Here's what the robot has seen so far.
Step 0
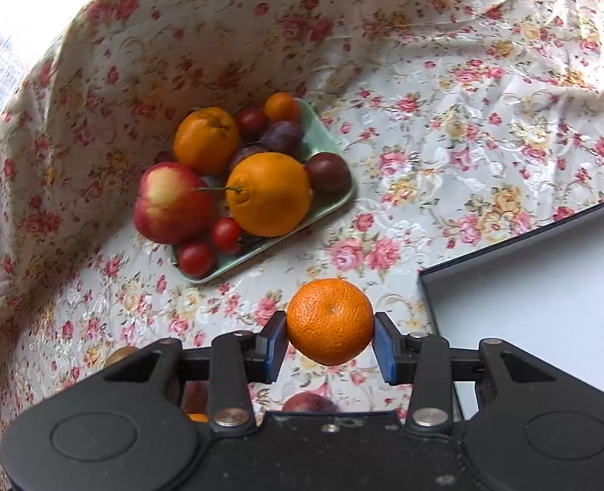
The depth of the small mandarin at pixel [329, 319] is 12.3 centimetres.
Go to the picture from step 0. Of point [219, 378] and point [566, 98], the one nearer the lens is point [219, 378].
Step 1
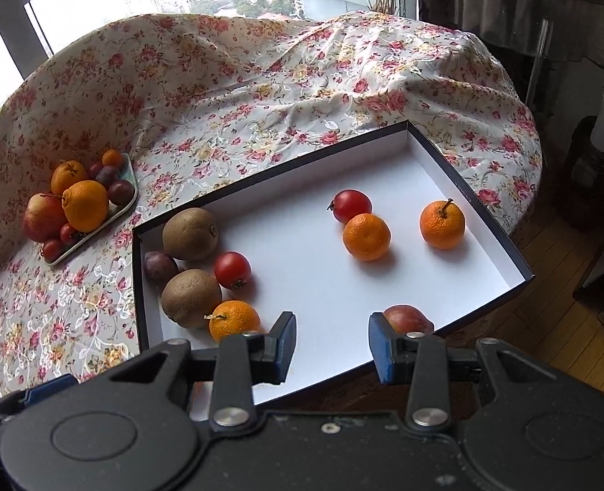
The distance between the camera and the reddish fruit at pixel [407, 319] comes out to 24.0 centimetres.
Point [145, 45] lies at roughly 43.5 centimetres from the camera.
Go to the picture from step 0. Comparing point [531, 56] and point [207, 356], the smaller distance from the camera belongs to point [207, 356].
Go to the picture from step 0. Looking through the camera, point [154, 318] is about 30.9 centimetres away.
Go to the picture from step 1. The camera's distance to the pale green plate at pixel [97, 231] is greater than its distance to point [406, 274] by 11.5 centimetres.
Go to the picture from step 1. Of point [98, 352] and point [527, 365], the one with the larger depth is point [98, 352].
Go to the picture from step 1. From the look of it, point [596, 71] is 46.8 centimetres from the camera.
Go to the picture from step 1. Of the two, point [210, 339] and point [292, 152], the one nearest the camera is point [210, 339].
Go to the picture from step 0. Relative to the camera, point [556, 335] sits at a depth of 20.3 centimetres.
